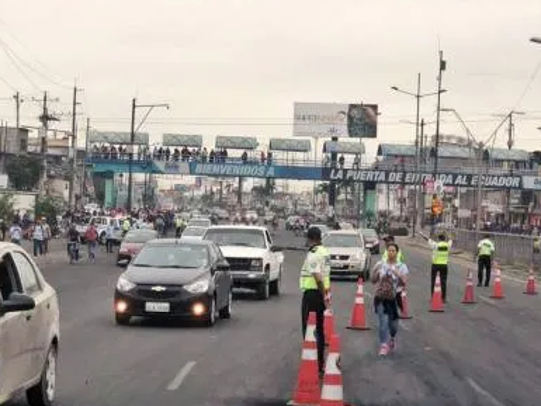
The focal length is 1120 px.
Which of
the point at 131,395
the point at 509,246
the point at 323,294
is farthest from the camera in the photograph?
the point at 509,246

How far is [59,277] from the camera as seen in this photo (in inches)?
1337

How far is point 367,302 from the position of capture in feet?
86.7

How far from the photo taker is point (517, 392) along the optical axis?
12.9 m

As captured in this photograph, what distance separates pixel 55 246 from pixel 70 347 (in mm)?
42980

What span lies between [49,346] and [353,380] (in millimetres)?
4332

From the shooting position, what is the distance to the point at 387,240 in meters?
17.8

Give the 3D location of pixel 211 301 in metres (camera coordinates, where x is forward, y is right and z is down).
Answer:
(19.01, -1.00, 1.67)

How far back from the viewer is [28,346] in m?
9.49

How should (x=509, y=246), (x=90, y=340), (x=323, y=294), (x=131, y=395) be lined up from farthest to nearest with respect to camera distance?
(x=509, y=246)
(x=90, y=340)
(x=323, y=294)
(x=131, y=395)

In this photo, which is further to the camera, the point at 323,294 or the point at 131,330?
the point at 131,330

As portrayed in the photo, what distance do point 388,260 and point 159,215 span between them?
56.8m

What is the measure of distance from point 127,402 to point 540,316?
15486mm

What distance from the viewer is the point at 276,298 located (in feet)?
89.8

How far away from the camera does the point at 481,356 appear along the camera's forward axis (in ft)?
54.1

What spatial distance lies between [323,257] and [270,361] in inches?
75.5

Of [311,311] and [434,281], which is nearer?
[311,311]

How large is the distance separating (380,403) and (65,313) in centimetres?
1108

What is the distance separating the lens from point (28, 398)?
10.3 metres

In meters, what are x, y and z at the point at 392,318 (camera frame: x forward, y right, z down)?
(15.91, 1.72, 1.62)

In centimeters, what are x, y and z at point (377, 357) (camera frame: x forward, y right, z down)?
(1573, 148, 215)

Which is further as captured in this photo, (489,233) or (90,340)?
(489,233)

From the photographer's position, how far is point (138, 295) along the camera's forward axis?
1872 centimetres
